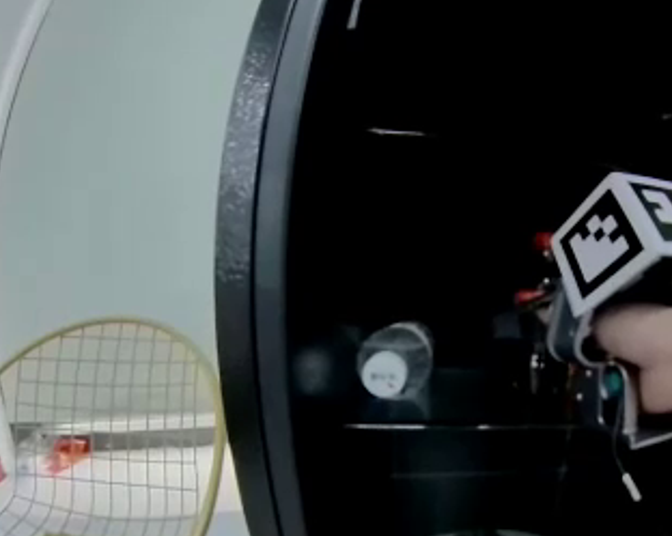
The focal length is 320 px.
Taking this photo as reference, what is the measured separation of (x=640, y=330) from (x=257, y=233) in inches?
7.95

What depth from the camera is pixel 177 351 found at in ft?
2.396

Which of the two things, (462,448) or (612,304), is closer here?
(612,304)

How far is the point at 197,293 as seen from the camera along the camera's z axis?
75.5 cm

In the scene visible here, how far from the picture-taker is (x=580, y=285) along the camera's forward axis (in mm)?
157

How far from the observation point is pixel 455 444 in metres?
0.359

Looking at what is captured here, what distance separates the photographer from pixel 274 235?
148mm

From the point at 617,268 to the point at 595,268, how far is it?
15mm

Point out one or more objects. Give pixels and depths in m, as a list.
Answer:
- dark fridge [246,257]: 0.149 m

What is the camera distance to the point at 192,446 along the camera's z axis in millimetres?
689

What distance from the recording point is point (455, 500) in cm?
33.9

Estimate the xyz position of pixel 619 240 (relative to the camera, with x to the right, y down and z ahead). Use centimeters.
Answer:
(14.7, -2.7, 13.7)

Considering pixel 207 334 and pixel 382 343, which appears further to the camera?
pixel 207 334

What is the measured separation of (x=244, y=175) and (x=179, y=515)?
0.678 metres

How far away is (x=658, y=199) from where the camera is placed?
132 mm

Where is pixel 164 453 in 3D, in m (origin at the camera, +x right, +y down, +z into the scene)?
(-0.433, 0.391, 0.705)

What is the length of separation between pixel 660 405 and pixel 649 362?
0.031m

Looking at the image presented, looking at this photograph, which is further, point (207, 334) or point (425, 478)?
point (207, 334)
